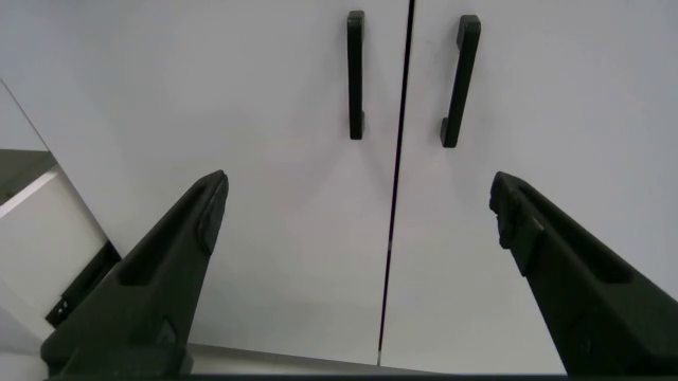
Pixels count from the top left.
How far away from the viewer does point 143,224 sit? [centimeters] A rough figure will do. 44cm.
